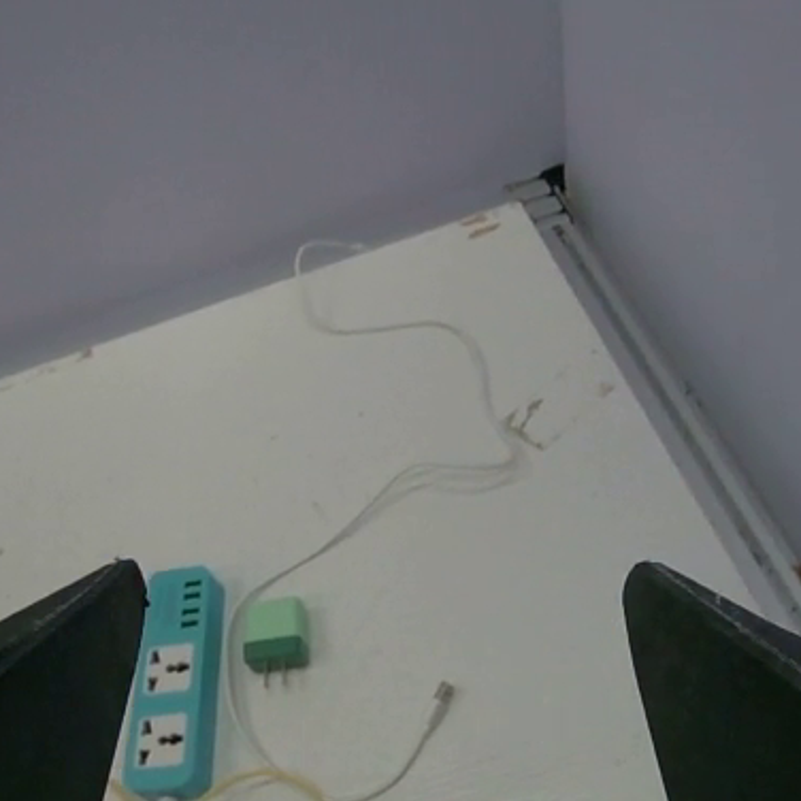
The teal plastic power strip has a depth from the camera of 0.538 m.
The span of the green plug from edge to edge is 0.043 m.
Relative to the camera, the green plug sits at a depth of 0.579 m.
